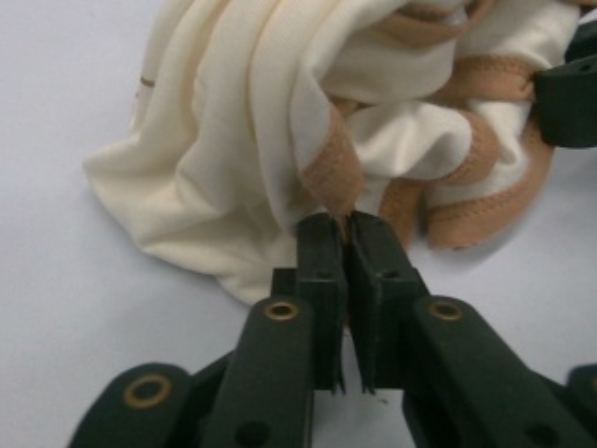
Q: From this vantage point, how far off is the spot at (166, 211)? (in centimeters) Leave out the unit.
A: 9.3
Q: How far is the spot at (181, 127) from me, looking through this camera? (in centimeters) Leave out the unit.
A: 10.0
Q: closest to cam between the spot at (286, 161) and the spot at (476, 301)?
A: spot at (286, 161)
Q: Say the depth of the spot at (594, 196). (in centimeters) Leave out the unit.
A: 13.6
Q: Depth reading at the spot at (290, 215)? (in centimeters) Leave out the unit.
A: 8.8
